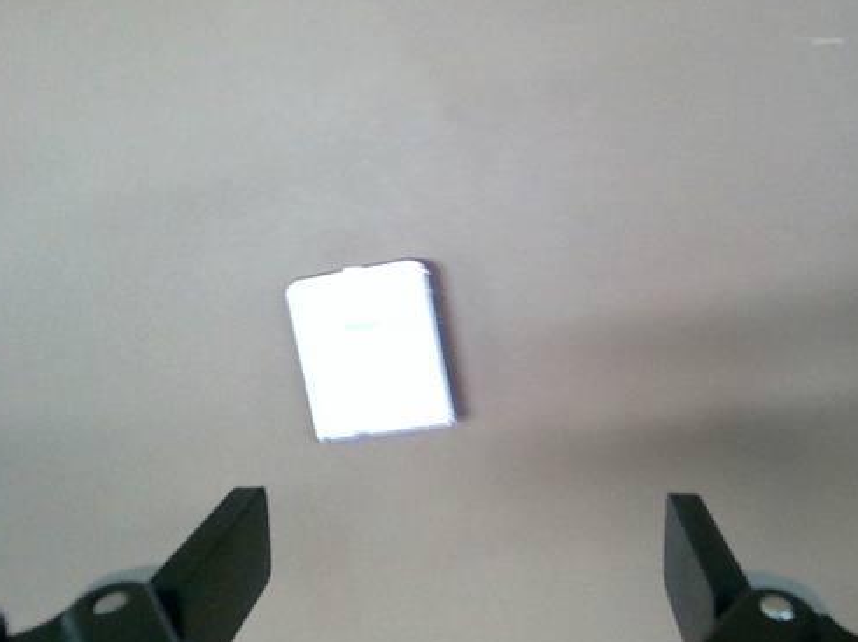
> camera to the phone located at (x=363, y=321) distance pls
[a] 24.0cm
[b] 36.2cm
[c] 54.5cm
[b] 36.2cm
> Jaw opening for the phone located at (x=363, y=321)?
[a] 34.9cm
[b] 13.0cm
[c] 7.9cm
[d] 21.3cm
[c] 7.9cm
